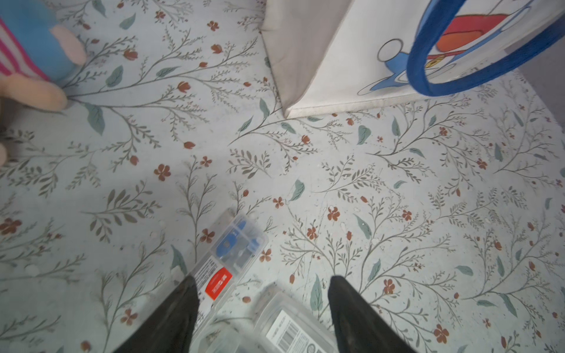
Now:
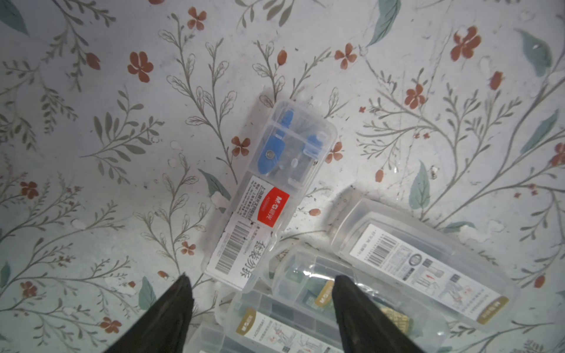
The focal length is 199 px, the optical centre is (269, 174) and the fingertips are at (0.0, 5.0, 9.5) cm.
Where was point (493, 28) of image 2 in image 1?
[344, 210]
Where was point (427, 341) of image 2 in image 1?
out of view
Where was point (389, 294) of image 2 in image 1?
out of view
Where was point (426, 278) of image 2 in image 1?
out of view
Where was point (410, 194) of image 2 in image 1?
[310, 297]
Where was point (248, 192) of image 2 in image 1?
[205, 267]
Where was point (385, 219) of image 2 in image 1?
[293, 309]
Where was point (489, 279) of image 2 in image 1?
out of view
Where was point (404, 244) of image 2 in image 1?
[303, 333]
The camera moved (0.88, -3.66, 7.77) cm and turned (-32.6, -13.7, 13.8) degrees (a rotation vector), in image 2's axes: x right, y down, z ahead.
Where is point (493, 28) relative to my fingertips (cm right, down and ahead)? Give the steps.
Match in image 1: (344, 210)
Lens distortion: small
Without the rotation = (344, 210) rotated by (32.6, 13.7, -13.8) degrees = (410, 57)
Disparity in x = 410 − 493 = -83 px
Pixels from centre = 410 − 269 = 141 px
Depth = (focal length × move right − pixels from centre × move ahead) ÷ disparity = (199 × 0.88 − 141 × 7.77) ÷ (-83) = (175.12 − 1095.57) ÷ (-83) = -920.45 ÷ (-83) = 11.1 cm
Right of the camera ≈ 12.6 cm
Down from the camera ≈ -7.7 cm
From the fingertips = (right, down, depth) − fingertips = (12.6, -7.7, 11.1) − (0.0, 5.0, 9.5) = (12.6, -12.7, 1.6) cm
Is that point where the fingertips would close? no
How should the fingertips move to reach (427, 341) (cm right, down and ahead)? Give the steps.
Match in image 1: out of view, so can't triangulate
Estimated depth ≈ 14.0 cm
Right of the camera ≈ 11.2 cm
Down from the camera ≈ 11.1 cm
From the fingertips = (right, down, depth) − fingertips = (11.2, 11.1, 14.0) − (0.0, 5.0, 9.5) = (11.2, 6.1, 4.5) cm
Is that point where the fingertips would close? no
